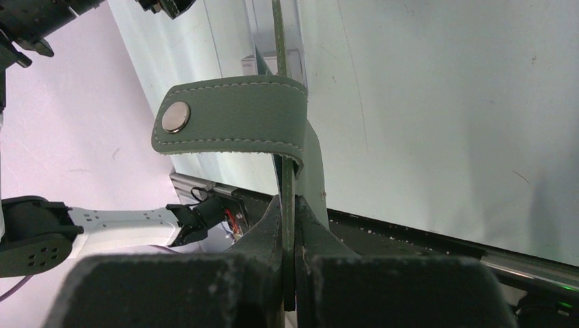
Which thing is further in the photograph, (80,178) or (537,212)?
(80,178)

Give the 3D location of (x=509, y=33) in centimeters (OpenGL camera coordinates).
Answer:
(15.8, 9.6, -21.2)

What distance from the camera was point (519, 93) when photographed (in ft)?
0.728

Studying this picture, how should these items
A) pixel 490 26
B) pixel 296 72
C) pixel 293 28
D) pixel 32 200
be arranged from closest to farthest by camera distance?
pixel 490 26, pixel 293 28, pixel 296 72, pixel 32 200

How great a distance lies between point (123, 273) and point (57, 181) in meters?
0.901

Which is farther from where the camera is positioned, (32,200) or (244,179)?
(244,179)

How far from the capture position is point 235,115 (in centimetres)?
8.5

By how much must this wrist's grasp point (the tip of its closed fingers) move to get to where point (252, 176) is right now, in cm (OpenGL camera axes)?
(-7.5, -0.5, -41.3)

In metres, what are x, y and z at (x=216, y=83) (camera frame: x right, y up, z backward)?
(-0.023, 0.025, -0.090)

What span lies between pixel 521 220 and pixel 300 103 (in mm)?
270

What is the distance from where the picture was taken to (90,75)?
75.3 cm

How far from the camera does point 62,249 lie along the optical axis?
1.291 feet

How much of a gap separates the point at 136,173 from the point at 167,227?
38.6 centimetres

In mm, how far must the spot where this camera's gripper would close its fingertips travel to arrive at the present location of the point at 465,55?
198

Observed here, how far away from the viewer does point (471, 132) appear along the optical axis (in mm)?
257

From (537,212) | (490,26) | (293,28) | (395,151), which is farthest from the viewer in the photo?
(293,28)

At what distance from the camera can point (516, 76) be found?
219 millimetres

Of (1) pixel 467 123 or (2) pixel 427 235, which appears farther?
(2) pixel 427 235

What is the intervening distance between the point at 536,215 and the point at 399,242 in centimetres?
14.9

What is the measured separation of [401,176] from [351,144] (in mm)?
69

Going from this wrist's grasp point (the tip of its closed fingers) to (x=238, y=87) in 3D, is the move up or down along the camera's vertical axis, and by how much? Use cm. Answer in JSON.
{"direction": "up", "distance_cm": 4.1}

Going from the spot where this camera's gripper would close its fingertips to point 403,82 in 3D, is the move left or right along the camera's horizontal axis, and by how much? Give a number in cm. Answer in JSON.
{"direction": "right", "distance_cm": 10.8}

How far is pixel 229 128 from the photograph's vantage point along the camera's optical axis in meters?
0.084

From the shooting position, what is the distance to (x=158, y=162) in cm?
89.8

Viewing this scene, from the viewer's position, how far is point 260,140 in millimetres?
83

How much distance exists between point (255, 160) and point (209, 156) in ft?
0.572

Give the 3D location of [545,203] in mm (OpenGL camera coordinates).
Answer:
(209, -31, -239)
